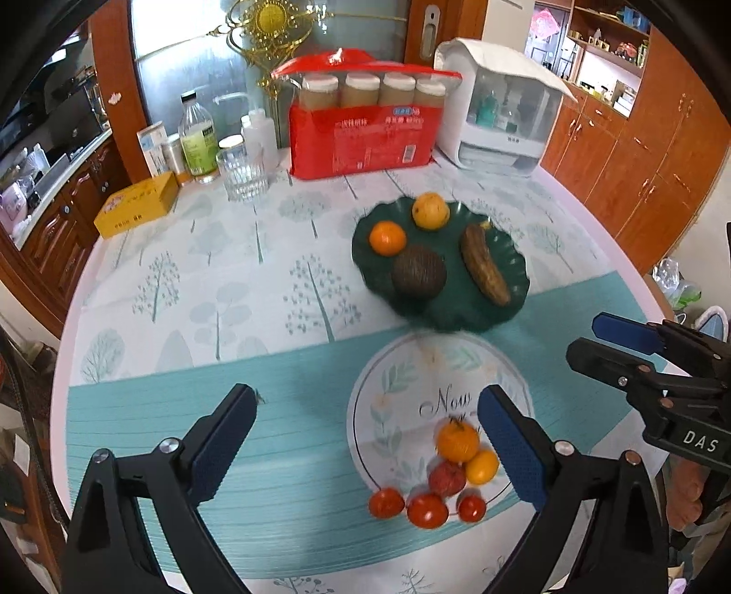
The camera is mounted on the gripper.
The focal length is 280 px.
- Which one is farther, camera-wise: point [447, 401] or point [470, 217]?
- point [470, 217]
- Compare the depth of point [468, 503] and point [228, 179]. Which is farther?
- point [228, 179]
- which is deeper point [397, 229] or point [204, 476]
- point [397, 229]
